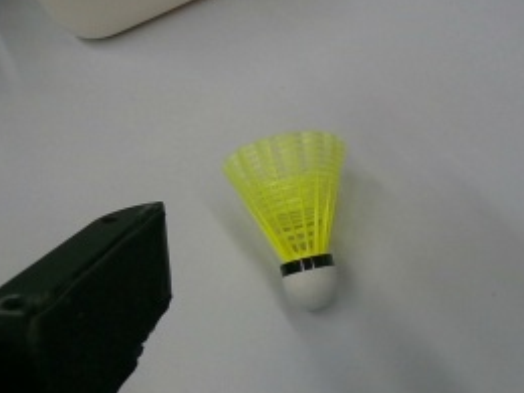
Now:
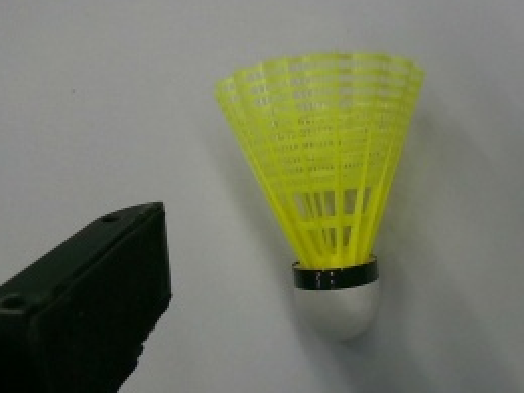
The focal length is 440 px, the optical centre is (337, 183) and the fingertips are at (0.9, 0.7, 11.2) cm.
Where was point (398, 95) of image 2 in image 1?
[329, 154]
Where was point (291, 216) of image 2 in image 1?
[276, 230]
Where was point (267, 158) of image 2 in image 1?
[259, 196]
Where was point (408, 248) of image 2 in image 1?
[353, 255]
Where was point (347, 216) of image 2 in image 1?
[310, 226]
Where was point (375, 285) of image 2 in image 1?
[334, 269]
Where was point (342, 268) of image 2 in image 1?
[310, 257]
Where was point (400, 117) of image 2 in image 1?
[332, 166]
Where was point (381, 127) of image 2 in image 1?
[323, 172]
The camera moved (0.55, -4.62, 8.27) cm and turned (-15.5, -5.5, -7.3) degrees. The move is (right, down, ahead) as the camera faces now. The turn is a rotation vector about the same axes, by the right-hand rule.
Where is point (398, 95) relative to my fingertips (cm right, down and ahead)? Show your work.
Match in image 1: (329, 154)
Lens distortion: small
With the camera's turn undone = (329, 154) rotated by (15.5, 5.5, 7.3) degrees = (384, 31)
Disparity in y = 31 - 95 = -64 px
Pixels from centre = 31 - 183 = -152 px
Depth = (focal length * move down - pixels from centre * move ahead) / disparity = (440 * (-4.62) - (-152) * 8.27) / (-64) = (-2032.8 - (-1257.04)) / (-64) = -775.76 / (-64) = 12.1 cm
Right of the camera = (x - centre x) * depth / focal length = (398 - 337) * 12.1 / 440 = 1.7 cm
Down from the camera = (y - centre y) * depth / focal length = (95 - 183) * 12.1 / 440 = -2.4 cm
From the fingertips = (right, down, depth) - fingertips = (1.7, -2.4, 12.1) - (0.9, 0.7, 11.2) = (0.8, -3.1, 0.9) cm
Between the fingers? no
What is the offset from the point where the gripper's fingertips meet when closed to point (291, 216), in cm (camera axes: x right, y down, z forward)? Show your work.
Match in image 1: (276, 230)
Lens distortion: small
With the camera's turn undone = (276, 230) rotated by (15.5, 5.5, 7.3) degrees = (321, 105)
Disparity in y = 105 - 216 = -111 px
Pixels from centre = 105 - 183 = -78 px
Depth = (focal length * move down - pixels from centre * move ahead) / disparity = (440 * (-4.62) - (-78) * 8.27) / (-111) = (-2032.8 - (-645.06)) / (-111) = -1387.74 / (-111) = 12.5 cm
Right of the camera = (x - centre x) * depth / focal length = (291 - 337) * 12.5 / 440 = -1.3 cm
Down from the camera = (y - centre y) * depth / focal length = (216 - 183) * 12.5 / 440 = 0.9 cm
From the fingertips = (right, down, depth) - fingertips = (-1.3, 0.9, 12.5) - (0.9, 0.7, 11.2) = (-2.2, 0.2, 1.3) cm
Between the fingers? maybe
